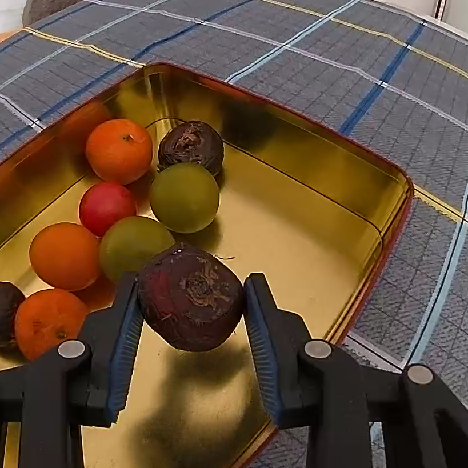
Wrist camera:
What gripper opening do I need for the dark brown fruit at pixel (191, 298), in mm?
35

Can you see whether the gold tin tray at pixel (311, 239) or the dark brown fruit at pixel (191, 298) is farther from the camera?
gold tin tray

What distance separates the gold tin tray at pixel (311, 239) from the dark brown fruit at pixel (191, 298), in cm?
10.2

